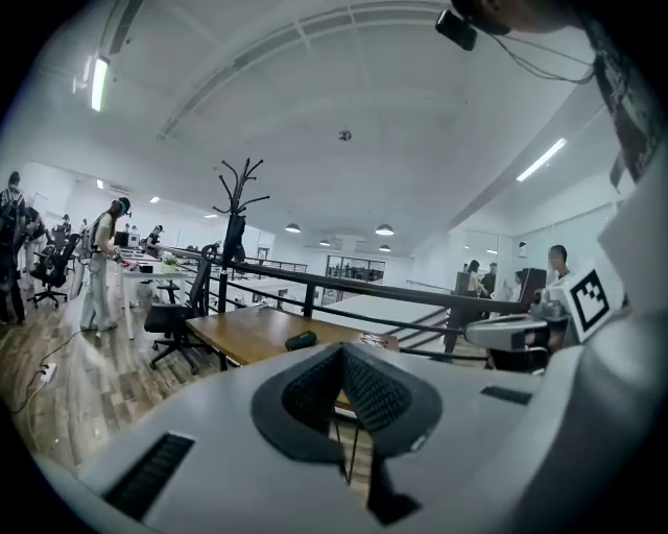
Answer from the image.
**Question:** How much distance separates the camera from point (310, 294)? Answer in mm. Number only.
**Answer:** 1162

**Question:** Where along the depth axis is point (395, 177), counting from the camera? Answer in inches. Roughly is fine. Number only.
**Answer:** 134

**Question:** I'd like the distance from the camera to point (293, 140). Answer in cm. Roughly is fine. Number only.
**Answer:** 274

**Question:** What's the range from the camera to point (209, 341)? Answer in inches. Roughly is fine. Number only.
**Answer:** 21

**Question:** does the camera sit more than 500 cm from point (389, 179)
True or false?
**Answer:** false

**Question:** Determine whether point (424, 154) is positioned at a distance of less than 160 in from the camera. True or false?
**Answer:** true

